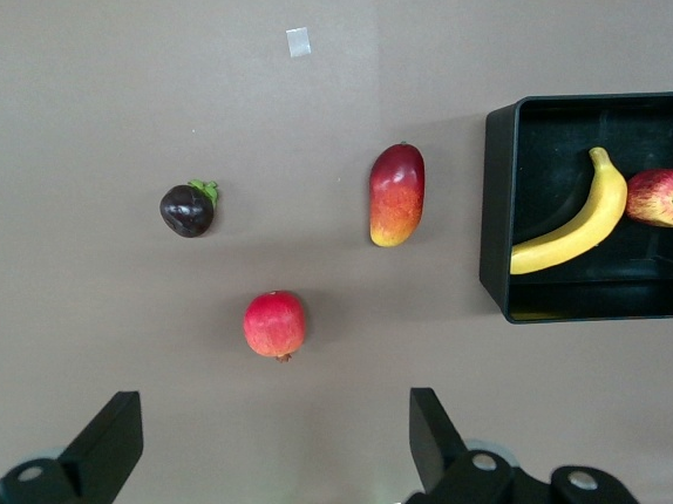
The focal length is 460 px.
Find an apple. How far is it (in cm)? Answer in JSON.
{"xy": [654, 197], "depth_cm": 50.8}
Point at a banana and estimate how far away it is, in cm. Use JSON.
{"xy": [570, 236], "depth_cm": 54.1}
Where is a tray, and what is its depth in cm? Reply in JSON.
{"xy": [495, 211], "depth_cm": 51.7}
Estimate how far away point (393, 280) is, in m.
0.586
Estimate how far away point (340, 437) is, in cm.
63.3
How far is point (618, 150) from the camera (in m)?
0.555
